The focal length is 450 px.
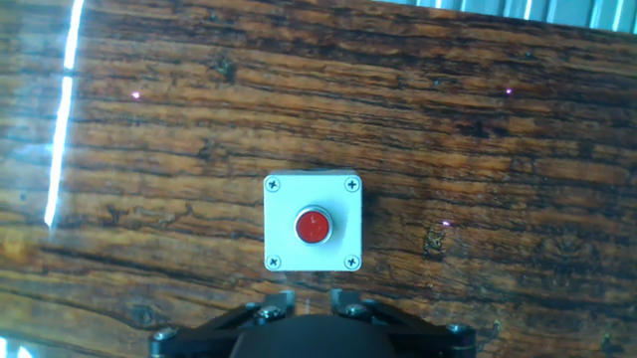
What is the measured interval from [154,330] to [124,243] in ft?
0.29

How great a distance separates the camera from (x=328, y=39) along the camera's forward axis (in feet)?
1.34

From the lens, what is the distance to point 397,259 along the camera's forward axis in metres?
0.43

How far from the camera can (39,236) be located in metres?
0.43

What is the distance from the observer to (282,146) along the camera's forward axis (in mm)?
419

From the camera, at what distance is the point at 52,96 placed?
0.42m

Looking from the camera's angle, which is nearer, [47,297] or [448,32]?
[448,32]

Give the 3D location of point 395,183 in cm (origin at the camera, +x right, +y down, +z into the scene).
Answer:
(7.0, 0.8, 42.1)

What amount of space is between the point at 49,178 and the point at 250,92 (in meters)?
0.21

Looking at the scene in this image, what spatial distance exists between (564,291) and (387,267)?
169 mm

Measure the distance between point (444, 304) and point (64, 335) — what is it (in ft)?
1.21

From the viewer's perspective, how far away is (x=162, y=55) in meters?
0.41

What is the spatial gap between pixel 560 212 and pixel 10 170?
517 millimetres

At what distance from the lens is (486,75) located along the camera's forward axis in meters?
0.41

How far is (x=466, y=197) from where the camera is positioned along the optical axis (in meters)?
0.42

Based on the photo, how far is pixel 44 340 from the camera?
1.444ft

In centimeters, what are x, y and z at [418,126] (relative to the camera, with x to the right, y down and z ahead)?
(9.0, -4.5, 41.5)

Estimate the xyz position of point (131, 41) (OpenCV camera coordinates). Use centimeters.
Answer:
(-17.3, -12.2, 41.2)

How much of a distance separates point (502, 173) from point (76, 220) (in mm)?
402

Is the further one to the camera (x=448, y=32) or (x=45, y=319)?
(x=45, y=319)
